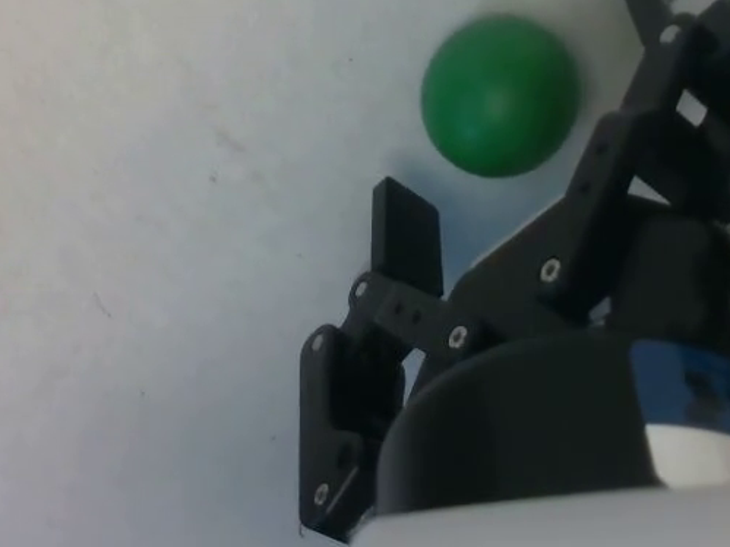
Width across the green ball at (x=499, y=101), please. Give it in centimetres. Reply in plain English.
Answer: The estimated width of the green ball at (x=499, y=101) is 4.1 centimetres.
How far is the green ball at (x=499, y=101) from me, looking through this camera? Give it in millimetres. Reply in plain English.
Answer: The green ball at (x=499, y=101) is at a depth of 229 millimetres.
